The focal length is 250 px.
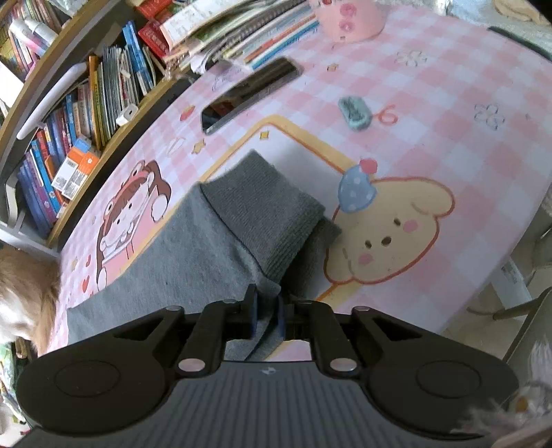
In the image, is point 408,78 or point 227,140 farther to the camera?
point 227,140

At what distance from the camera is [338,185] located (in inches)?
7.60

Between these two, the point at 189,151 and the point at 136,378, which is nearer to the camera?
the point at 136,378

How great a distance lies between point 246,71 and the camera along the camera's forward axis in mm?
374

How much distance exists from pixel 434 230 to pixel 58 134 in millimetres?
758

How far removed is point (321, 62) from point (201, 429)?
0.360 m

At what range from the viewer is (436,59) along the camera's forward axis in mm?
187

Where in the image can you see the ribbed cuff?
(267,214)

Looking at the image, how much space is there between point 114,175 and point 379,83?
0.551 metres

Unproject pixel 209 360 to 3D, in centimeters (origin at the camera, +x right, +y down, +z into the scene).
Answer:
(-1.4, 3.3, 5.8)

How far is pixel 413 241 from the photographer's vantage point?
0.146 metres

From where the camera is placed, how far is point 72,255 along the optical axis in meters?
0.484

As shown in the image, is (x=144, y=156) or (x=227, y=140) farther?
(x=144, y=156)

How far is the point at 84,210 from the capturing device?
58.2 centimetres

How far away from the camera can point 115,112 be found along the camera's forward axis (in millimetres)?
515

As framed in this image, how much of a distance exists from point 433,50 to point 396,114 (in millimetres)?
129

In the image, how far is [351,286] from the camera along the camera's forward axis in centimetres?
15.8

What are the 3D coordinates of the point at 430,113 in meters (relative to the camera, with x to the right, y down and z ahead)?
(0.141, -0.099, 0.172)
